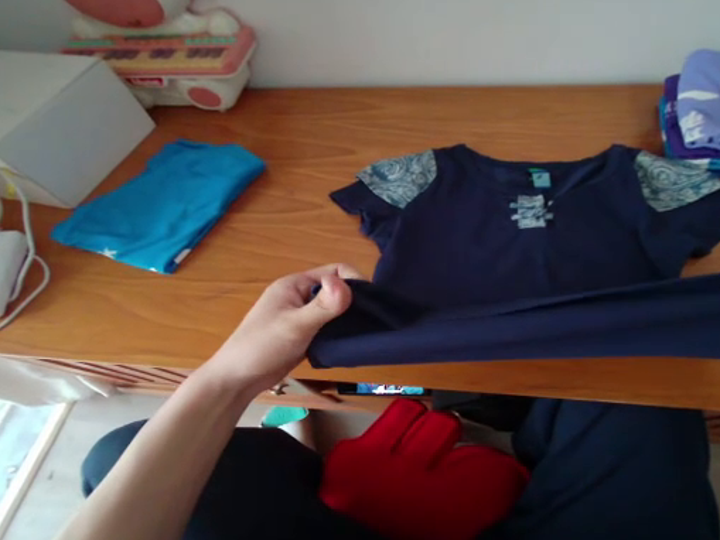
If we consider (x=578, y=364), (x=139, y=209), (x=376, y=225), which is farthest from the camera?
(x=139, y=209)

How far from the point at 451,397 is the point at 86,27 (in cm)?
87.9

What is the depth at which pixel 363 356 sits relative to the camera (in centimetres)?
27.8

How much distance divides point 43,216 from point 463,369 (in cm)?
58.7

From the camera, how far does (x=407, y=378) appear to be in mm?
410

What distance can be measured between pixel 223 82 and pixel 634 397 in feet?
2.361

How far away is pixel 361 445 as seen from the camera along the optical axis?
2.032ft

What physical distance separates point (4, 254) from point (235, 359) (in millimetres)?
440

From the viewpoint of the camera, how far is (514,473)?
0.537 meters

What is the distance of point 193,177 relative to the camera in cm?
59.4

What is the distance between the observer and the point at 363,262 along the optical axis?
1.631 ft

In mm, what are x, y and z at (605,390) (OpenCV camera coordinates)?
(223, 145, 373)

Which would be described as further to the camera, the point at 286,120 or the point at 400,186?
the point at 286,120

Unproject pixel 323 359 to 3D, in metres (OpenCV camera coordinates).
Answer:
(-0.023, 0.078, 0.281)

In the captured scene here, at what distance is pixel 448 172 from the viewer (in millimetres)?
560

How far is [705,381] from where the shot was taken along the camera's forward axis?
356 millimetres

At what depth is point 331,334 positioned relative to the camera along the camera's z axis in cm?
27.7

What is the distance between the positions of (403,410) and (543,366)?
0.353 m

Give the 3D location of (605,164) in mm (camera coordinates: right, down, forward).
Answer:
(300, -171, 531)

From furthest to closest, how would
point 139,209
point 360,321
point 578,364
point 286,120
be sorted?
point 286,120
point 139,209
point 578,364
point 360,321

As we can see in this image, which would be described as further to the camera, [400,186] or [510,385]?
[400,186]

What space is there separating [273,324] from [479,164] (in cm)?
41.6

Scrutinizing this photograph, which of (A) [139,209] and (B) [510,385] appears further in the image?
(A) [139,209]
